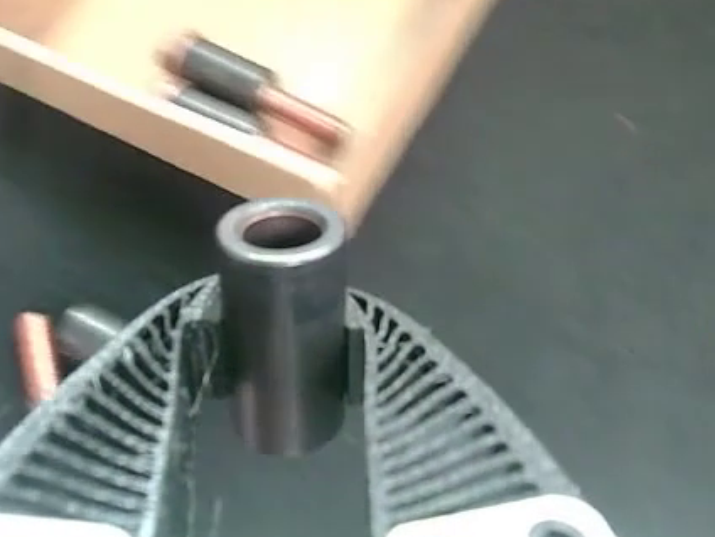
Prompt: What's the biggest dimension of the black sleeve near (279, 320)?
Response: 1.7 inches

Prompt: Could you tell me the width of the black sleeve near (279, 320)?
Response: 0.8 inches

Prompt: Let me know the depth of the black sleeve near (279, 320).
Response: 4.5 inches

